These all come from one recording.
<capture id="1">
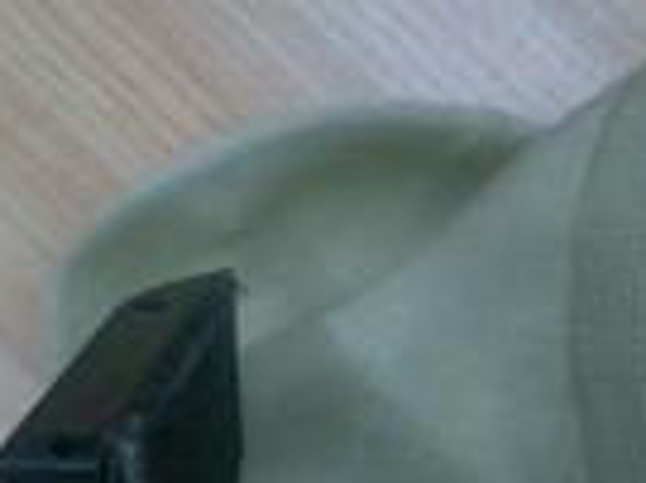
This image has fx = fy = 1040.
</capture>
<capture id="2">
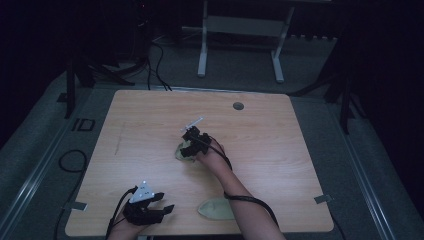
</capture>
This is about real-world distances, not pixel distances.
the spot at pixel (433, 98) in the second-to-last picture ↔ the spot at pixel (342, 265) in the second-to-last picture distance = 3.3 cm.
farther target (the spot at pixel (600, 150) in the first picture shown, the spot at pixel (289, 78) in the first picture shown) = The spot at pixel (289, 78) in the first picture shown.
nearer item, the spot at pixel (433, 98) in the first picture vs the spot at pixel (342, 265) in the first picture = The spot at pixel (342, 265) in the first picture.
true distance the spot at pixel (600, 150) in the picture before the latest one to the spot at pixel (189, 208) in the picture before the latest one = 4.3 cm.
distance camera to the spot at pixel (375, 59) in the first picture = 14.4 cm.
